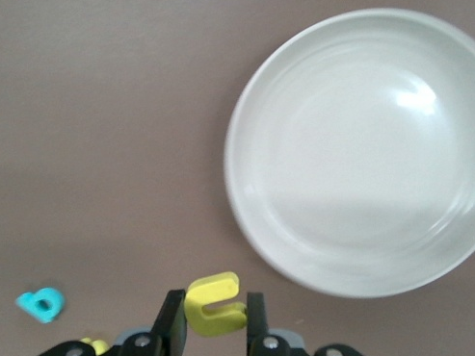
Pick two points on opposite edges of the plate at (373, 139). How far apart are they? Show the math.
Physical size ≈ 19.9 cm
Edge pixels: (372, 10), (372, 296)
Apparent size = 296 − 10 = 286 px
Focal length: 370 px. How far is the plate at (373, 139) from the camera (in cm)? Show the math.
Depth = focal length × physical size ÷ apparent size = 370 × 19.9 ÷ 286 = 25.7 cm
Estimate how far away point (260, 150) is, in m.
0.271
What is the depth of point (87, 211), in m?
0.295
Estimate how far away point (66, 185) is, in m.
0.292
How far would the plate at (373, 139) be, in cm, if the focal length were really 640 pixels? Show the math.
Depth = focal length × physical size ÷ apparent size = 640 × 19.9 ÷ 286 = 44.5 cm
